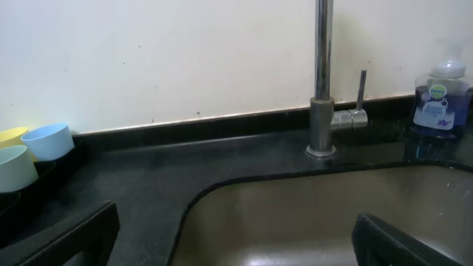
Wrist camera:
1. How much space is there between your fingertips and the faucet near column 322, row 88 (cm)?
32.8 cm
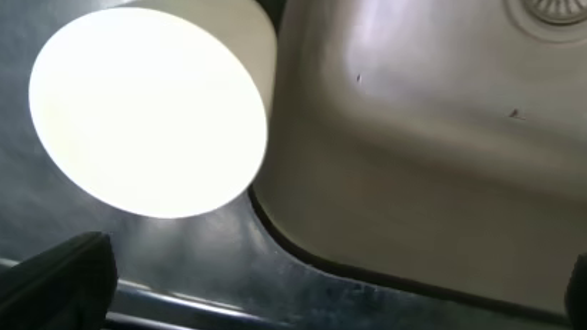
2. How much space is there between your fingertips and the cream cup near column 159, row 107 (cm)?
7.6 cm
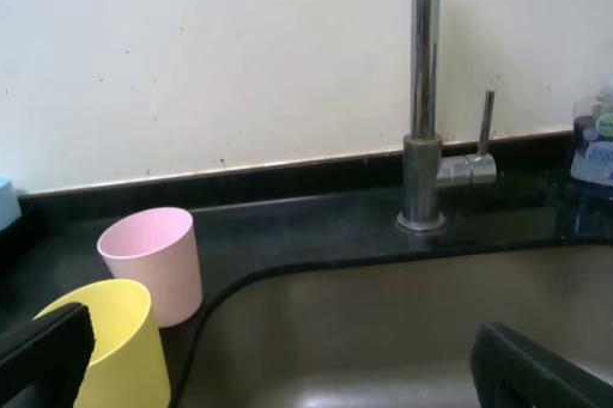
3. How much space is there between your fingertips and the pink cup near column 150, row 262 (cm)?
22.2 cm
